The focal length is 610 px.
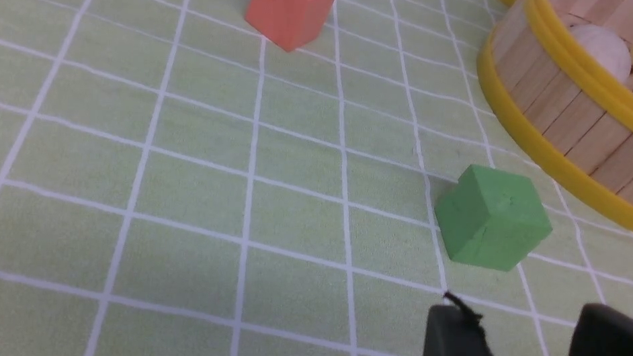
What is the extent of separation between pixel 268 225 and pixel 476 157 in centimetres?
15.8

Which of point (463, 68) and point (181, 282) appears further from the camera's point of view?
point (463, 68)

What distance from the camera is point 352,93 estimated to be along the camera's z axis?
0.358 meters

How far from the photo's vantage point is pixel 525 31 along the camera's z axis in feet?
1.301

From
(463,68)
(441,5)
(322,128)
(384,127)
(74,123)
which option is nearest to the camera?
(74,123)

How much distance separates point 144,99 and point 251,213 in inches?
3.05

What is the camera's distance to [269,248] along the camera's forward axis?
252 mm

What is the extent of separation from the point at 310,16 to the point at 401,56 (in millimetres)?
86

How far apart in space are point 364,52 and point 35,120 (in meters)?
0.216

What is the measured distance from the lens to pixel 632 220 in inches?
14.69

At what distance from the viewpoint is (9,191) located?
221mm

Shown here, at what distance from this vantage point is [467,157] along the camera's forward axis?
0.360m

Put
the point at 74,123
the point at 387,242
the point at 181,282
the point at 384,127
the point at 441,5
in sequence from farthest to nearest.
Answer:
the point at 441,5, the point at 384,127, the point at 387,242, the point at 74,123, the point at 181,282

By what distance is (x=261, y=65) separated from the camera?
34.0 cm

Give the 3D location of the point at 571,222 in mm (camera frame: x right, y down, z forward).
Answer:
(146, 26, 358)

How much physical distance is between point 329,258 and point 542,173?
0.184 metres

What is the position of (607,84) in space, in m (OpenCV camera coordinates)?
(0.161, -0.052, 0.350)

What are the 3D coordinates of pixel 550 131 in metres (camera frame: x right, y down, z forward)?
(0.141, -0.028, 0.379)

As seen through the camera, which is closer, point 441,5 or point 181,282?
point 181,282

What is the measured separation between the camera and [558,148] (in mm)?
377

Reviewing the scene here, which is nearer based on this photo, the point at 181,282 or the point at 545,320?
the point at 181,282

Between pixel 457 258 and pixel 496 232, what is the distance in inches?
0.91

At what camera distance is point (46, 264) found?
207 millimetres
